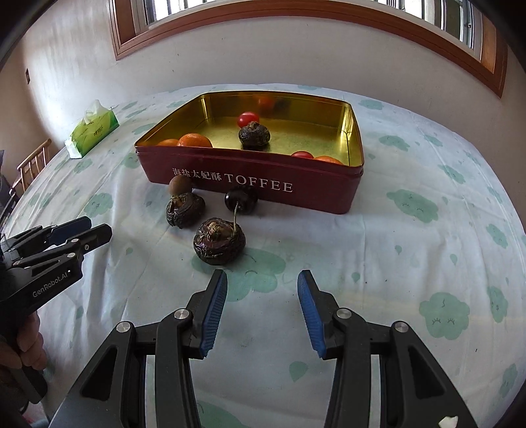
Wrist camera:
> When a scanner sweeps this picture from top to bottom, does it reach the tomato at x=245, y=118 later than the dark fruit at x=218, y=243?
no
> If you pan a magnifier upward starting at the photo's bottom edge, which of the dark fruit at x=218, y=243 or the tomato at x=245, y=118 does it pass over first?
the dark fruit
